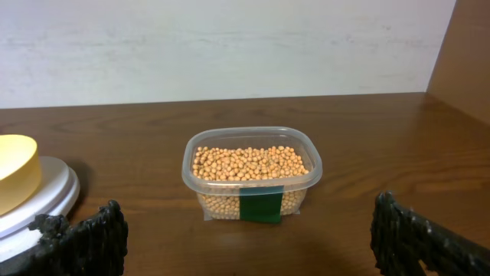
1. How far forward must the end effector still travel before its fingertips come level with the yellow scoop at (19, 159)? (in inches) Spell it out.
seven inches
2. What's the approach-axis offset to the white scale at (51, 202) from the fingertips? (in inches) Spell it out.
six inches
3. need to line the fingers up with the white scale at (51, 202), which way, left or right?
left
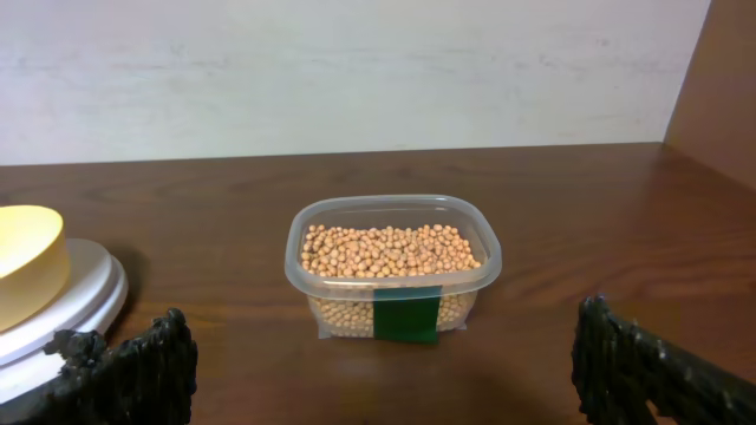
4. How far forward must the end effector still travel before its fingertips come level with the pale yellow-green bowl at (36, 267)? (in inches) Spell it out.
six inches
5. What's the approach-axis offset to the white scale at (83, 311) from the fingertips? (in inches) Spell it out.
six inches
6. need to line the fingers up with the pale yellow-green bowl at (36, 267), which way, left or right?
left
